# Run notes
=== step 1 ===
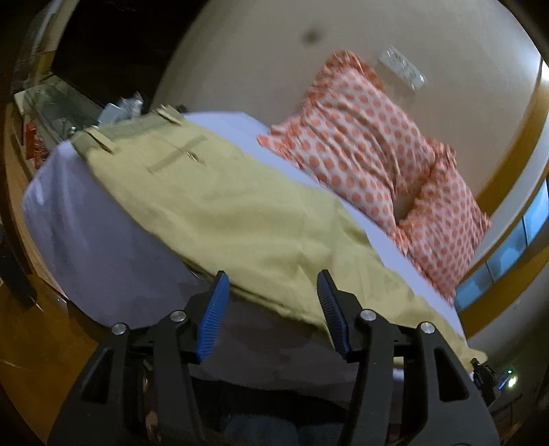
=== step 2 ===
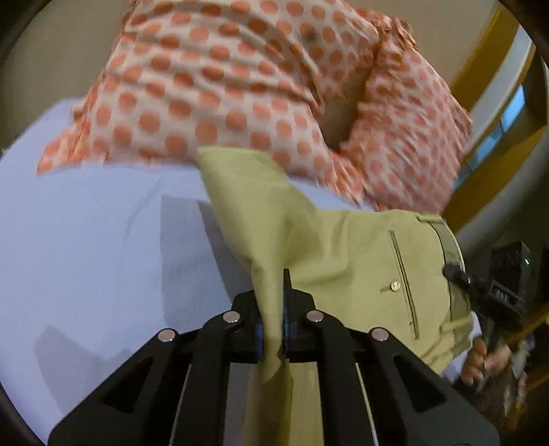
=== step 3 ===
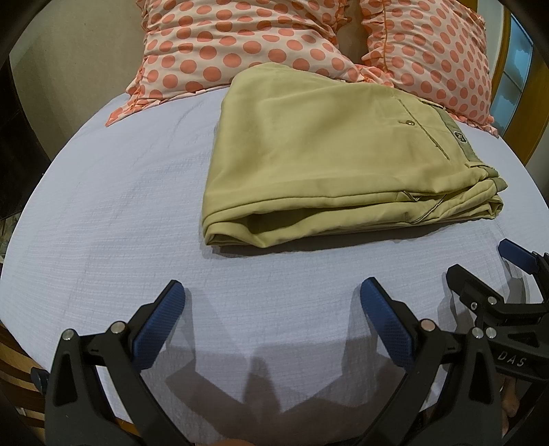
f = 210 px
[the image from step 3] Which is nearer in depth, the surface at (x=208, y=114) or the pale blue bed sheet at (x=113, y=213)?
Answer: The pale blue bed sheet at (x=113, y=213), it seems.
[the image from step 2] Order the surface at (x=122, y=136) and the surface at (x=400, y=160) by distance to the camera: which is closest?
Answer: The surface at (x=122, y=136).
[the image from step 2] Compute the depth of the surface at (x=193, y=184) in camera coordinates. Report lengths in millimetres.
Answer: Approximately 235 millimeters.
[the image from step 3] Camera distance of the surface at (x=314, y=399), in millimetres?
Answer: Around 82 millimeters.
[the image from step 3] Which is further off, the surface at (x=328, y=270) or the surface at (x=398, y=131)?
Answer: It would be the surface at (x=398, y=131).
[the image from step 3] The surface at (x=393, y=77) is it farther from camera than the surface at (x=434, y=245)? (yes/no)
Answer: yes
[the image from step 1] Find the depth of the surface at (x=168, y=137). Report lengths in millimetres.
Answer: Around 219 millimeters.
